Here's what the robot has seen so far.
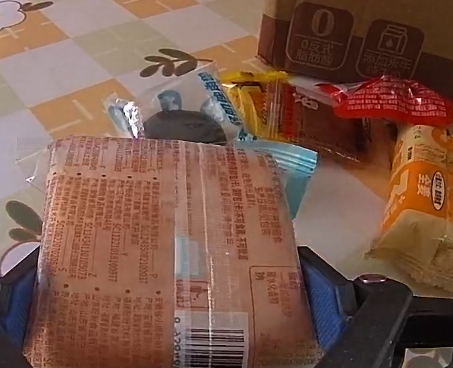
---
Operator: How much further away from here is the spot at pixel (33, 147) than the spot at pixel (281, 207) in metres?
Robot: 0.094 meters
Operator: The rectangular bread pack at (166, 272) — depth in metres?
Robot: 0.125 meters
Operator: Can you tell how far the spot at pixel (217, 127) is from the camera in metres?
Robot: 0.234 meters
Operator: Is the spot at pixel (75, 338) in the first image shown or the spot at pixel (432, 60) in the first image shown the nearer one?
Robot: the spot at pixel (75, 338) in the first image shown
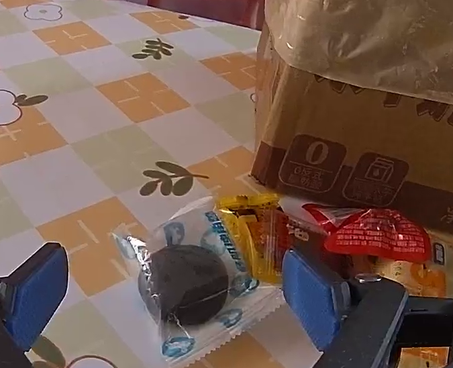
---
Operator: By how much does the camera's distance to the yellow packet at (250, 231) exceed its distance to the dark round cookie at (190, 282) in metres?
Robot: 0.044 meters
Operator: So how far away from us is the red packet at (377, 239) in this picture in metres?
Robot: 0.281 meters
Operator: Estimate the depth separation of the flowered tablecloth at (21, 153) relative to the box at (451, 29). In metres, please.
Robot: 0.064 meters
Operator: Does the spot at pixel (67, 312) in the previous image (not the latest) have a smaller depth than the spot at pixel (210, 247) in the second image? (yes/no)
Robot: yes
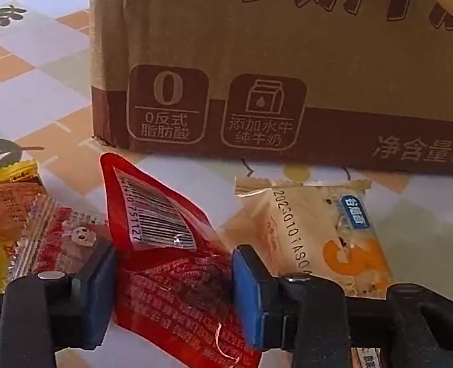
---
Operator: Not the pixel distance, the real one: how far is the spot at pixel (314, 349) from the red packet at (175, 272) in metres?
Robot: 0.069 meters
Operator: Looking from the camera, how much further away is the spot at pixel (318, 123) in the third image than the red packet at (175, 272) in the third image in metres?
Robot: 0.095 meters
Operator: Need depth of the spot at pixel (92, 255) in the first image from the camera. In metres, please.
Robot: 0.125 meters
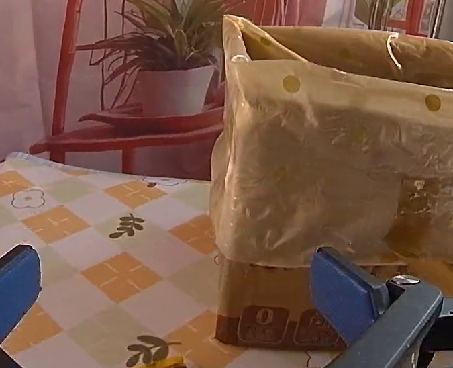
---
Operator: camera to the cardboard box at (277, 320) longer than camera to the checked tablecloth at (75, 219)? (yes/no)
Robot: no
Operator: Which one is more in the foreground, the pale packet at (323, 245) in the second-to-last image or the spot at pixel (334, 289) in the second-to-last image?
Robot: the spot at pixel (334, 289) in the second-to-last image
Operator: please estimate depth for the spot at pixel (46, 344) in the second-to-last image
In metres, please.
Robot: 0.076 meters
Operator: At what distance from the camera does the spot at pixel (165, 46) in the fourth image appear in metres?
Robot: 0.768 meters
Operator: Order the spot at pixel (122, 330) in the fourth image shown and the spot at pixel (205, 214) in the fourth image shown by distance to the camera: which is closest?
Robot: the spot at pixel (122, 330) in the fourth image shown
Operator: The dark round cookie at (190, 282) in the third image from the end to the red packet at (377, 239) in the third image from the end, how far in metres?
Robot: 0.112 meters
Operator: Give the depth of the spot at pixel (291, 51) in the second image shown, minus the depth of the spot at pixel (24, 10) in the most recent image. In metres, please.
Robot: -0.348 meters
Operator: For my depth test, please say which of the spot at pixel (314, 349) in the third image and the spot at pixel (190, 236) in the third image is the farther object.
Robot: the spot at pixel (190, 236) in the third image
